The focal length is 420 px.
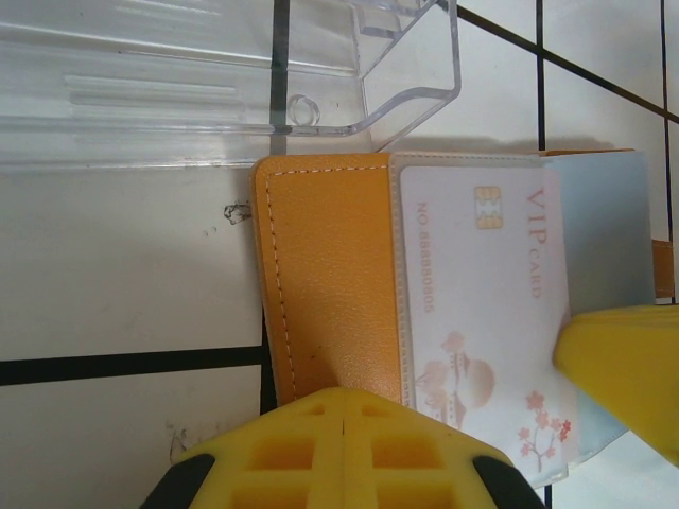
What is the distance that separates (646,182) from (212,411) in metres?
0.161

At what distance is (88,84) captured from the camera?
74 mm

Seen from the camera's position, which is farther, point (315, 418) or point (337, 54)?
point (337, 54)

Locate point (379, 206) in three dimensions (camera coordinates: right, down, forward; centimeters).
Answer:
(0.9, -1.1, 9.4)

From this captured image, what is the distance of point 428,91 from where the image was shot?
11.8cm

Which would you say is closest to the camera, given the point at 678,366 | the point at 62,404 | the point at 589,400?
the point at 62,404

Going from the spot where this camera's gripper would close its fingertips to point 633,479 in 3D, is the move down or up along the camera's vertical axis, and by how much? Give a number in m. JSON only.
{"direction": "down", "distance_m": 0.054}

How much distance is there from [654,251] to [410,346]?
0.117 meters

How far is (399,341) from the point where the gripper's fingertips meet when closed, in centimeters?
2.0

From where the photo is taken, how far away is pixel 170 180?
0.266 feet

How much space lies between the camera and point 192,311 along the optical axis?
82 mm

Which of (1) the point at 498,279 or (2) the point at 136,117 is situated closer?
(2) the point at 136,117

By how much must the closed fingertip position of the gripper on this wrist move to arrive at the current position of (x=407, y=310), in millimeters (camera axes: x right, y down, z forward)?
(15, -22, 3)

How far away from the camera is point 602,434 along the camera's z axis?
131mm

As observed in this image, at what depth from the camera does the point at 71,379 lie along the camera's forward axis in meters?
0.071

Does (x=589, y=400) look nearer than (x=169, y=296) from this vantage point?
No

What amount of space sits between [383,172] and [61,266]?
0.066 m

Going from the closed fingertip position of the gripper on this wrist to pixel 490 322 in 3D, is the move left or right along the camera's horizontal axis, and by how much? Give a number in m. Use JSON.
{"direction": "right", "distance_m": 0.038}

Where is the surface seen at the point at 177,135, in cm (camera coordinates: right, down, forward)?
(-3.1, -2.4, 8.2)

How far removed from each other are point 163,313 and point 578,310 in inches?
4.57

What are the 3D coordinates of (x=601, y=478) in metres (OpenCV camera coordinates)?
(0.097, 0.082, 0.153)

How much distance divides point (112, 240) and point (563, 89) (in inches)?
6.27

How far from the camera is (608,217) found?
13.6 centimetres

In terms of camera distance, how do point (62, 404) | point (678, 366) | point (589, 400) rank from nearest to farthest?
point (62, 404) < point (678, 366) < point (589, 400)

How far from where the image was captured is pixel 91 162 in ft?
0.244

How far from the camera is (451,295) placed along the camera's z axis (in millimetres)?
102

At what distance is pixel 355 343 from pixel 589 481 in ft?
0.398
